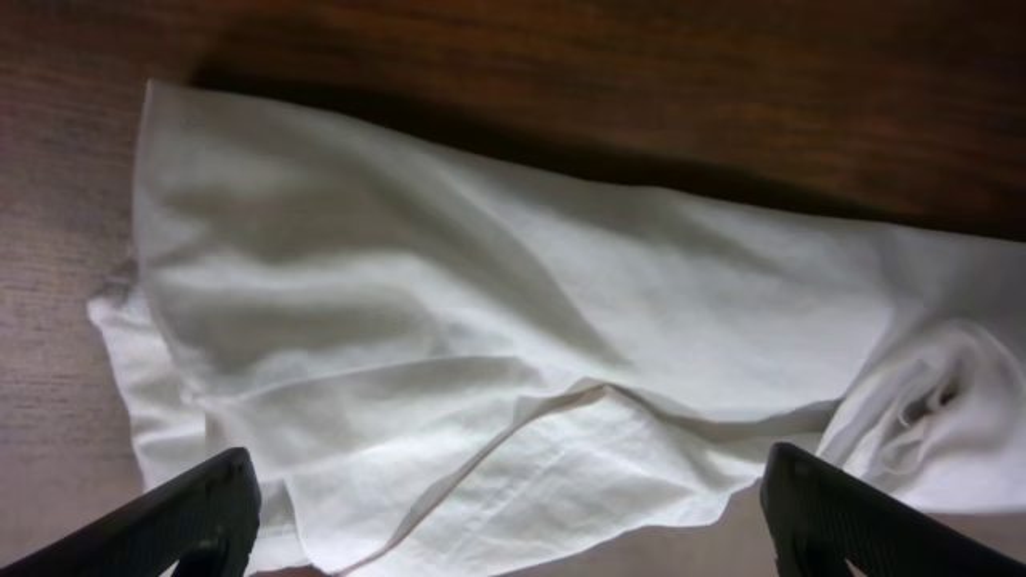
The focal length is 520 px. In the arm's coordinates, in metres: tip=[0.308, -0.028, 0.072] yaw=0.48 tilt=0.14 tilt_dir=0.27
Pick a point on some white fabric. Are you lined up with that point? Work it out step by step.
White fabric: pixel (507, 351)
Where the gripper would land: (481, 301)
Gap right in the picture ≈ 0.008 m
Gap up in the picture ≈ -0.020 m
Picture right, in the arm's axes = (cos(yaw), sin(yaw)) = (cos(0.48), sin(0.48)) = (0.887, 0.462)
Picture up, in the arm's axes = (-sin(yaw), cos(yaw)) = (-0.462, 0.887)
Move = gap right × picture right + gap up × picture up = 0.008 × (0.887, 0.462) + (-0.020) × (-0.462, 0.887) = (0.016, -0.014) m
New position = tip + move = (0.308, -0.028) + (0.016, -0.014) = (0.324, -0.042) m
Distance to move = √(0.016² + (-0.014)²) = 0.021 m
Lined up (within 0.02 m)? 0.021 ≥ 0.02, so no
